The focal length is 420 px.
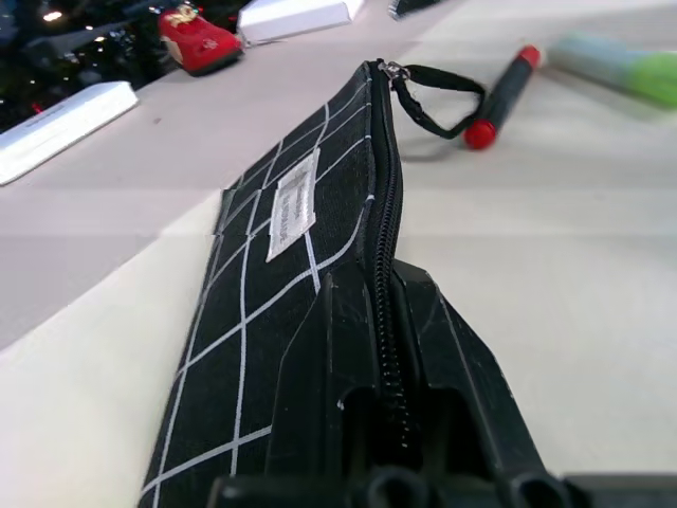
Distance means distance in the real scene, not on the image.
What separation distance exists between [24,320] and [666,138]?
14.63 inches

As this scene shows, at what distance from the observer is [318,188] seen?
0.154 m

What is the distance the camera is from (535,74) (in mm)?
291

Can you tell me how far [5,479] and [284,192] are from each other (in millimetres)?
163

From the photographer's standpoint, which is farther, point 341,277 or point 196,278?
point 196,278

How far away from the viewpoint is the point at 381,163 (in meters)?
0.128

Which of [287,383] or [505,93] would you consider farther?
[505,93]

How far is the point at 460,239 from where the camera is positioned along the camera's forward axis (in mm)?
191

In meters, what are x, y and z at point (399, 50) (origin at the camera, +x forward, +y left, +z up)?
(0.414, -0.061, 0.208)

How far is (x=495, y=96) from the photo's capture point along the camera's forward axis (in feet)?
0.827

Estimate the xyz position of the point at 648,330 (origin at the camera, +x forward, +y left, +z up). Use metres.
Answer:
(0.140, -0.107, -0.026)

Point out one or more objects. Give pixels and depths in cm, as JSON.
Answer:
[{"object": "small white label", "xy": [293, 204], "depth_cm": 16.3}, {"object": "marker", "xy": [507, 93], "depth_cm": 25.5}]

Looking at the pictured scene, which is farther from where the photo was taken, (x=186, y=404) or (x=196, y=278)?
(x=196, y=278)

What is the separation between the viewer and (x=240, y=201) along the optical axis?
228 millimetres

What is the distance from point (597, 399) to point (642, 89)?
19.0 cm

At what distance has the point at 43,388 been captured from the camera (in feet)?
0.645

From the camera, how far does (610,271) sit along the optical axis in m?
0.161

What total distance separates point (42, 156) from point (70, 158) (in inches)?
1.35
